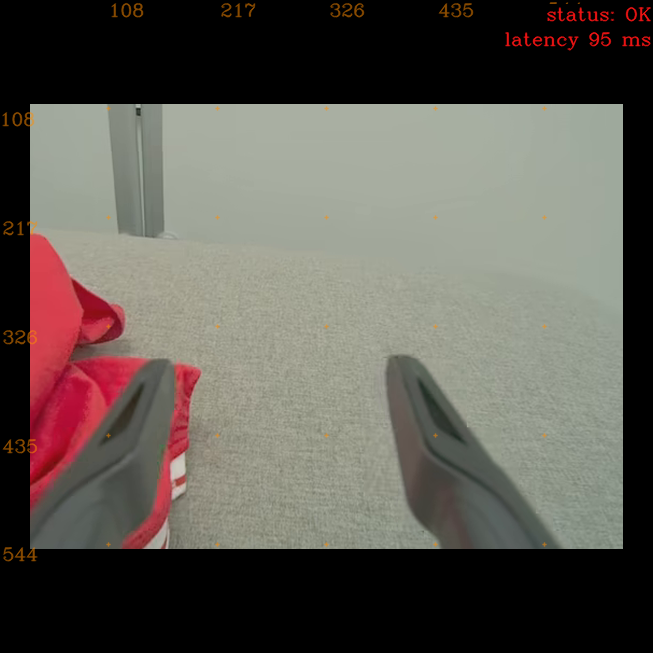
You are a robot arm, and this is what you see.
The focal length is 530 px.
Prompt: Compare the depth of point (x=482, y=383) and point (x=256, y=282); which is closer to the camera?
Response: point (x=482, y=383)

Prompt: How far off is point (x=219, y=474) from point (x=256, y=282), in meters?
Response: about 0.206 metres

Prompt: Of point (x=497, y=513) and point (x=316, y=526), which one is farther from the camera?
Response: point (x=316, y=526)

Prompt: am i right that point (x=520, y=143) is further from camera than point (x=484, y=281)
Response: yes

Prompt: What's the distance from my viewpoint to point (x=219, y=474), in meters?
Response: about 0.248 metres

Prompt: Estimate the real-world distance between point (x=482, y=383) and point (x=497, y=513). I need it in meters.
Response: about 0.289 metres

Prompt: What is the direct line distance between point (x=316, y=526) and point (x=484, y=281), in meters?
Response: about 0.332 metres

